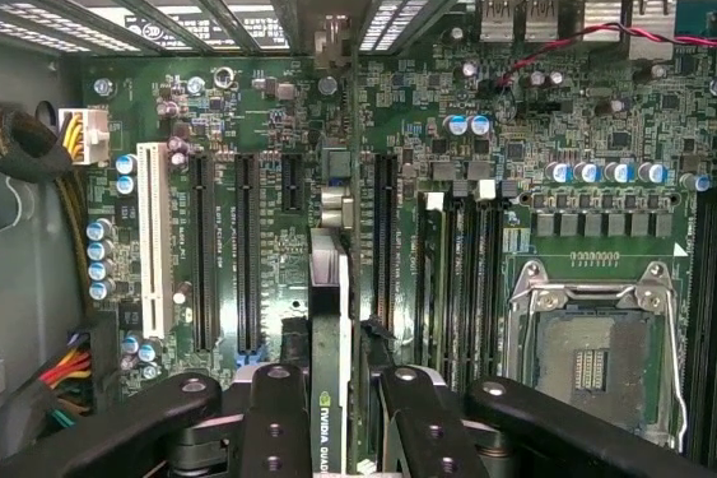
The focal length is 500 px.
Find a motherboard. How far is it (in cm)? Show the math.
Location: (510, 219)
Edge pixels: (104, 265), (694, 223)
Size in pixels = √((694 - 104)² + (265 - 223)²) = 591 px
True size ≈ 26.7 cm
Depth = focal length · true size / size in pixels = 500 · 26.7 / 591 = 22.6 cm
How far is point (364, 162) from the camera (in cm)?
22.3
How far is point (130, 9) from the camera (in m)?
0.141
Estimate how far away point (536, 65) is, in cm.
21.5
